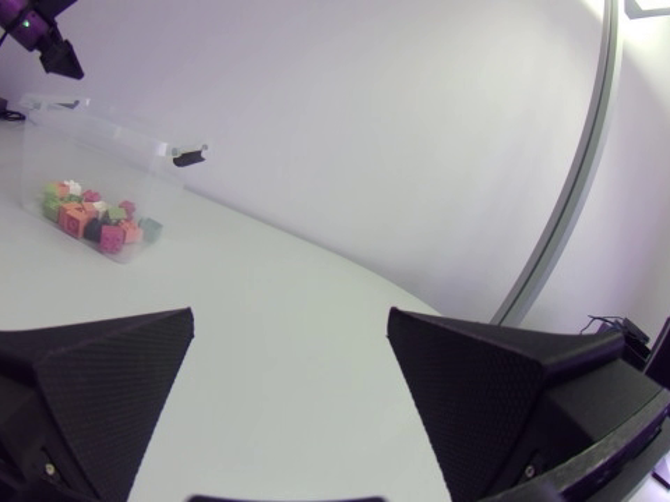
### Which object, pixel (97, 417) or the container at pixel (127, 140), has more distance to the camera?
the container at pixel (127, 140)

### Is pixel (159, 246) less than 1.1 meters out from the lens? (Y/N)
Y

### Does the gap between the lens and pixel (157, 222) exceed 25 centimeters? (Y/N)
Y

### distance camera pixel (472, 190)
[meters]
about 0.803 meters

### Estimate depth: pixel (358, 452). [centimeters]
about 27.7 centimeters

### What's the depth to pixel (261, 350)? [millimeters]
about 358 millimeters

